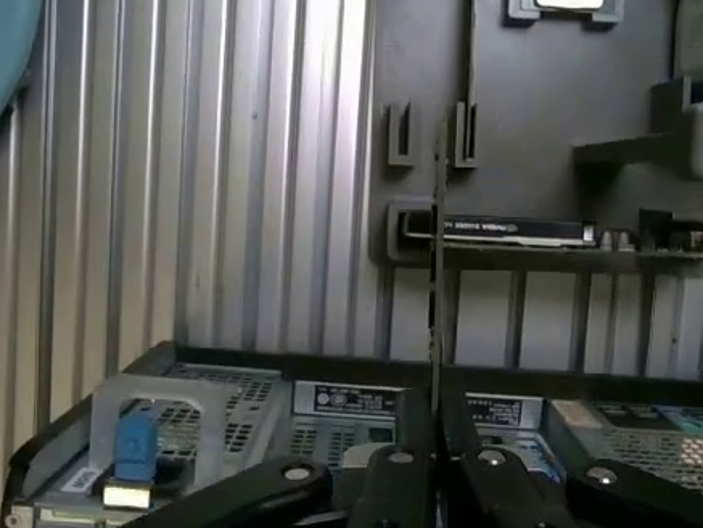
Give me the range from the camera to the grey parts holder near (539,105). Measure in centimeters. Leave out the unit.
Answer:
35.6
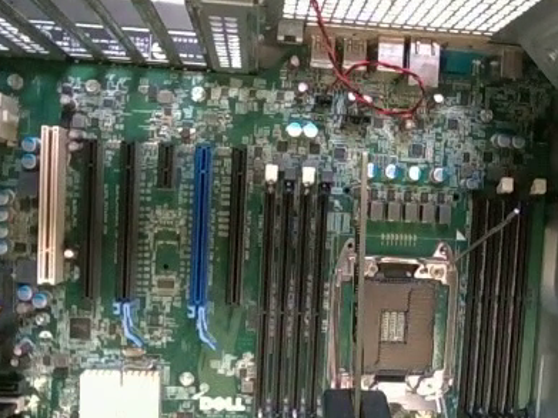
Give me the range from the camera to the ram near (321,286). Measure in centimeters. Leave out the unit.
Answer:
32.9
